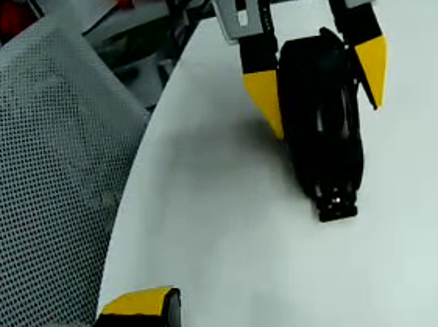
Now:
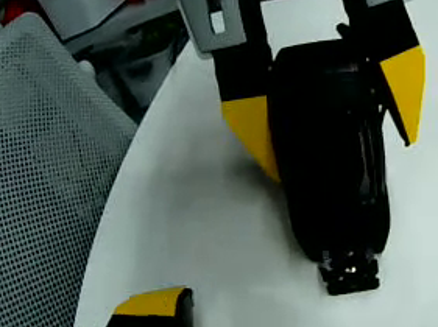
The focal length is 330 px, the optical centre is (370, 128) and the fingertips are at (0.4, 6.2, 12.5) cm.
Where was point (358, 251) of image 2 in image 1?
[341, 186]
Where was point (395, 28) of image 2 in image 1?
[365, 23]
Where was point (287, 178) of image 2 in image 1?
[289, 128]
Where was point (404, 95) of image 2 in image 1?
[372, 71]
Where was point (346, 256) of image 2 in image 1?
[332, 191]
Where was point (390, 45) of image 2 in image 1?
[362, 35]
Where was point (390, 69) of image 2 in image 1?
[362, 51]
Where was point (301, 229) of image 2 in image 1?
[299, 165]
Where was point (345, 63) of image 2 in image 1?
[330, 50]
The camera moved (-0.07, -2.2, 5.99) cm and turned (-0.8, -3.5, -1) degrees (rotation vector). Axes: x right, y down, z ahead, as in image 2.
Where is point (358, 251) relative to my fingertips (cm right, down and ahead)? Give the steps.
In image 1: (341, 186)
Lens distortion: small
Corrected for the turn = (341, 186) rotated by (0.8, 3.5, 1) degrees = (360, 181)
Shift in y = 181 - 251 = -70 px
Pixels from centre = 181 - 128 = 53 px
Depth = (focal length · move down - pixels from centre · move ahead) / shift = (330 · (-2.2) - 53 · 5.99) / (-70) = (-726 - 317.47) / (-70) = -1043.47 / (-70) = 14.9 cm
Right of the camera ≈ -0.5 cm
Down from the camera ≈ 5.8 cm
Offset = (right, down, depth) - fingertips = (-0.5, 5.8, 14.9) - (0.4, 6.2, 12.5) = (-0.9, -0.4, 2.4) cm
If I closed now, would that point be between the fingertips? no
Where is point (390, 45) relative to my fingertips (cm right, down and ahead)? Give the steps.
In image 1: (362, 35)
Lens distortion: too large to triangulate
Depth ≈ 14.0 cm
Right of the camera = (x - centre x) · depth / focal length = (390 - 370) · 14.0 / 330 = 0.8 cm
Down from the camera = (y - centre y) · depth / focal length = (45 - 128) · 14.0 / 330 = -3.5 cm
Offset = (right, down, depth) - fingertips = (0.8, -3.5, 14.0) - (0.4, 6.2, 12.5) = (0.4, -9.7, 1.5) cm
If I closed now, would that point be between the fingertips? no
